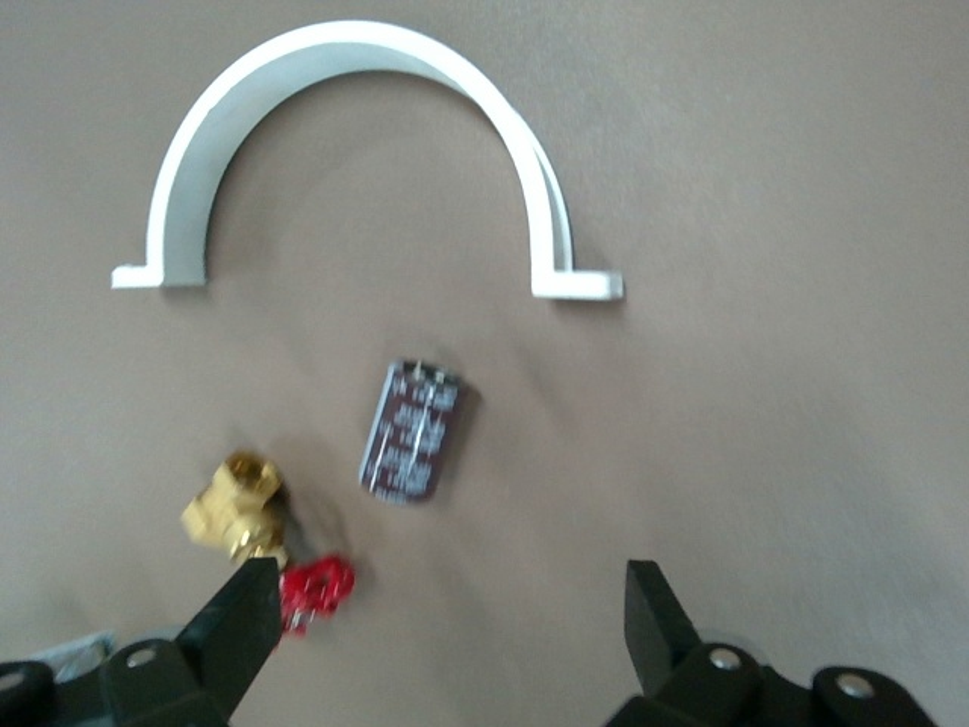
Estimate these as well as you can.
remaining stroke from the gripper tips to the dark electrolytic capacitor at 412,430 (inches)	1.7
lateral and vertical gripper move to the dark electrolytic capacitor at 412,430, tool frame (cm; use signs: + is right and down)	-1.6, -3.7
